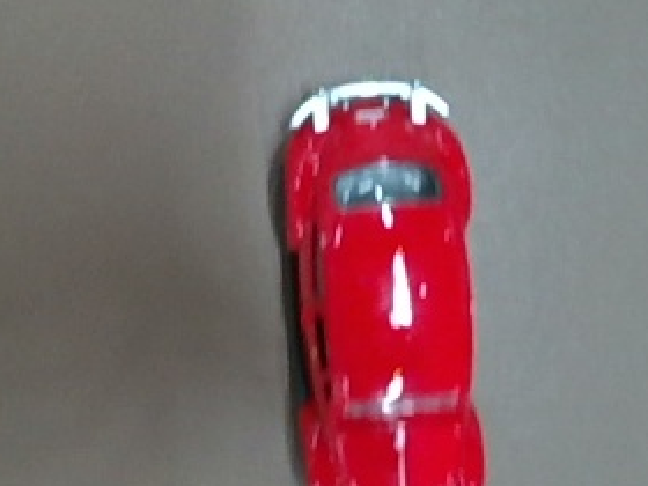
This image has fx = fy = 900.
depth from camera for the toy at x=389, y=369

8.2 inches

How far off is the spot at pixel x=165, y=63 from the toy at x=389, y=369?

3.8 inches

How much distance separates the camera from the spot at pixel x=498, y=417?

9.8 inches

